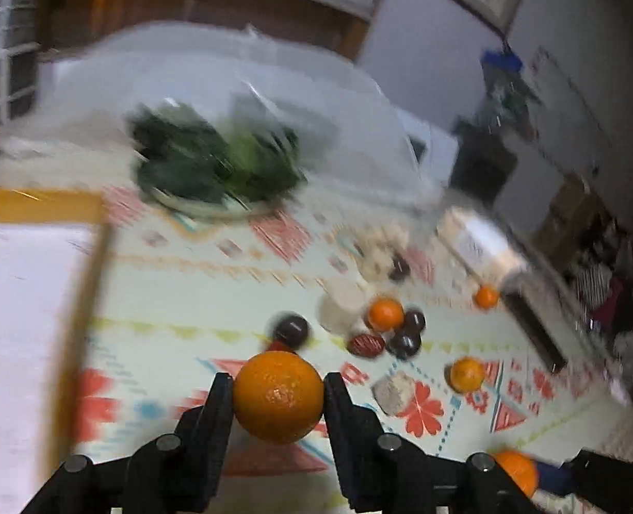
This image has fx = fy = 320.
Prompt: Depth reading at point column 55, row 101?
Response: approximately 12.1 inches

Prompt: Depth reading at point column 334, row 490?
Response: approximately 6.0 inches

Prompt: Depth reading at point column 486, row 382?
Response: approximately 11.0 inches

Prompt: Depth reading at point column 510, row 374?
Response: approximately 12.0 inches

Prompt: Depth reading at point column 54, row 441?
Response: approximately 3.5 inches

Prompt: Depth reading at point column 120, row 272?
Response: approximately 8.6 inches

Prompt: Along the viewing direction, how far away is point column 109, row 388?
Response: approximately 5.8 inches

